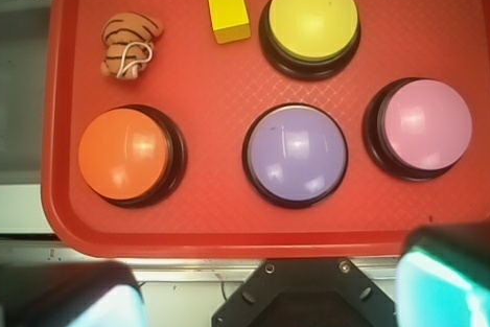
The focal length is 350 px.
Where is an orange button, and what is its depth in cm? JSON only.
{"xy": [123, 146], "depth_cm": 25.7}
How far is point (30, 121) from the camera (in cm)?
30.0
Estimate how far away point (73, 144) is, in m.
0.294
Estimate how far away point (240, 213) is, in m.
0.289
